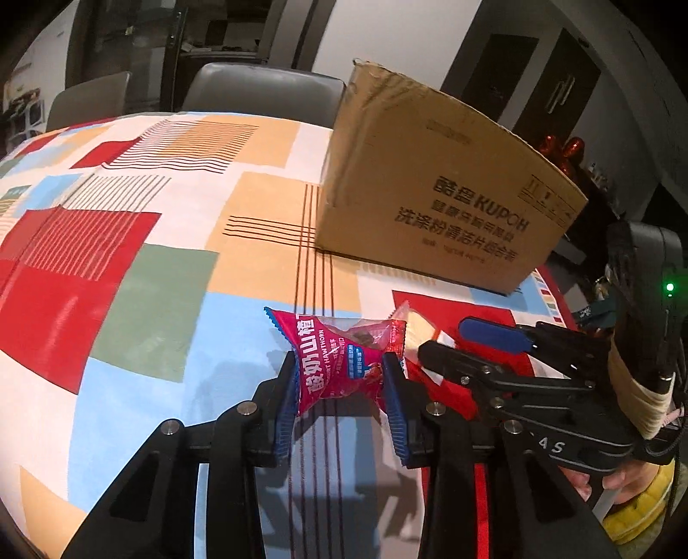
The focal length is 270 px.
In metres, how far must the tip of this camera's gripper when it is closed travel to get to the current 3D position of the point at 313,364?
0.024

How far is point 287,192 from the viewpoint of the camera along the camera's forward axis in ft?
0.871

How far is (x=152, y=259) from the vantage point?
165mm

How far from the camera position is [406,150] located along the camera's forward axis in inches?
5.76

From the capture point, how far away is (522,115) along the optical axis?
1469 mm

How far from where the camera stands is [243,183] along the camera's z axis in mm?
257

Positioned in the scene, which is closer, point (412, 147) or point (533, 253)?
point (412, 147)

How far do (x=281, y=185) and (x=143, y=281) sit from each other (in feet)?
0.588

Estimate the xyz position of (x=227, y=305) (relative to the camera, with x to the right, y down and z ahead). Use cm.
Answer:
(-7.5, 0.9, 16.4)

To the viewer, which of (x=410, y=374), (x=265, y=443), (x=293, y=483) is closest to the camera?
(x=265, y=443)

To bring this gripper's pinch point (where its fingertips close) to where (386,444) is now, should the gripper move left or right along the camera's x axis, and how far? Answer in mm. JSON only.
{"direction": "right", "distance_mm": 27}

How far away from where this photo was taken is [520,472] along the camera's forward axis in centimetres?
4.4

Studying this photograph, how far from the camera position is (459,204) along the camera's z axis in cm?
17.6

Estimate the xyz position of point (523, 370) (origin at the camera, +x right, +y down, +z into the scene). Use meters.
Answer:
(0.178, 0.076, 0.205)

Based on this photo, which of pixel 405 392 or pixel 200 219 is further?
pixel 200 219

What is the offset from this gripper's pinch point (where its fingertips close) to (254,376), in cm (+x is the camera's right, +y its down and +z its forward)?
(-4.9, 1.4, 1.1)

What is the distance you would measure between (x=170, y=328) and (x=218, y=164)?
224mm

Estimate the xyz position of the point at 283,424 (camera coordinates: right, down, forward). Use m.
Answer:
(-0.018, 0.042, 0.075)

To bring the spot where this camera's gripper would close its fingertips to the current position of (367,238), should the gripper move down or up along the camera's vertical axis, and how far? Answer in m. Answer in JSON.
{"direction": "up", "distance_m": 0.078}

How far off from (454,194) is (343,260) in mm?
106

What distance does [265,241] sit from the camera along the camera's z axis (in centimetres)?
21.0

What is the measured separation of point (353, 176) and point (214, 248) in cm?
11.9

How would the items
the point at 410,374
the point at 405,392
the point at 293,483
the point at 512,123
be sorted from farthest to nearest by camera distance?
1. the point at 512,123
2. the point at 410,374
3. the point at 293,483
4. the point at 405,392

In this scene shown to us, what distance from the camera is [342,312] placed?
18.9cm

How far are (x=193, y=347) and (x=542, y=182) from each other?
0.277m

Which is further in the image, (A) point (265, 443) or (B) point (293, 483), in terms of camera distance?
(B) point (293, 483)

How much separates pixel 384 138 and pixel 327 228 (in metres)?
0.081
